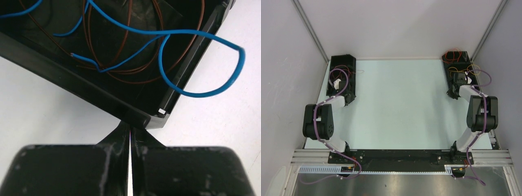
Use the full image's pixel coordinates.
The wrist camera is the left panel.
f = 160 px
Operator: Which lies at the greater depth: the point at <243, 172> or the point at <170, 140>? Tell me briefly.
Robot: Farther: the point at <170, 140>
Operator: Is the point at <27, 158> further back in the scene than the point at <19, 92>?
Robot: nope
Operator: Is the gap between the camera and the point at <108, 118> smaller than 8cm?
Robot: nope
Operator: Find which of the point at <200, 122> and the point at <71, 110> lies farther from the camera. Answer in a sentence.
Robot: The point at <200, 122> is the farther one.
